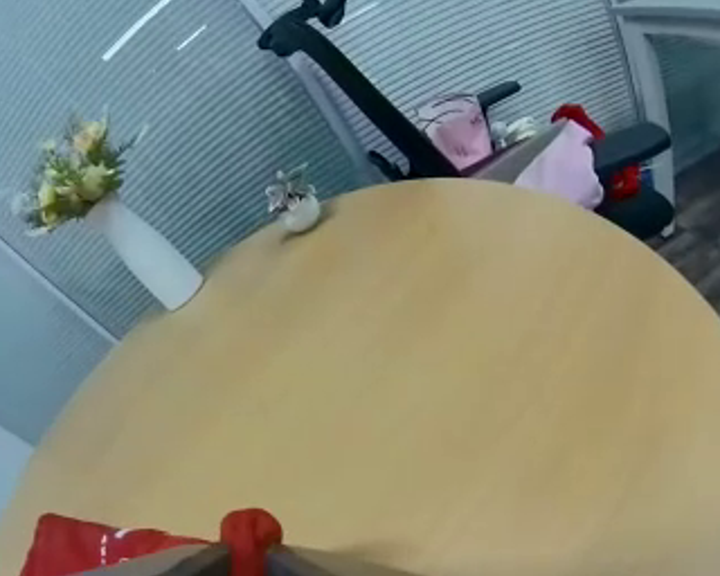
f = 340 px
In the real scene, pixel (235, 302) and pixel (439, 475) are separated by 36.8 cm, point to point.
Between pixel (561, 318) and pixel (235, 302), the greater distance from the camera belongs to pixel (235, 302).
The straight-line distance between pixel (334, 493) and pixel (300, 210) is 39.5 cm.
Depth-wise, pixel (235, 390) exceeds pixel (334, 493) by 12.0 cm.
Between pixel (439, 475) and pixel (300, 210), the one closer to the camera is pixel (439, 475).
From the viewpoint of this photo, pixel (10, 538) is 24.5 cm away.
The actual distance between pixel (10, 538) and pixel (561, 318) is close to 75.6 cm.
